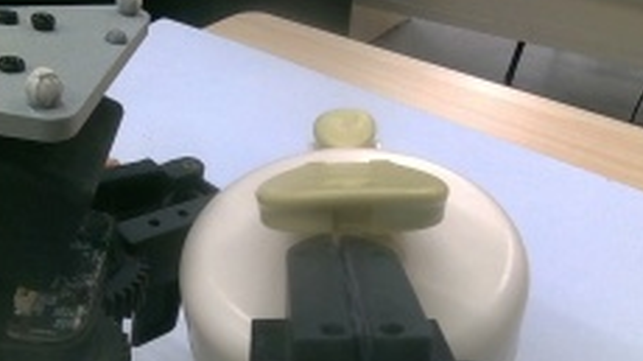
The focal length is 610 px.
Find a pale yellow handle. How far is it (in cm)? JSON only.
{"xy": [353, 197], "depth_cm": 9.9}
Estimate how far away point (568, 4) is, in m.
1.292
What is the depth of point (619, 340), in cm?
24.7
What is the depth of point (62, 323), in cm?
12.5
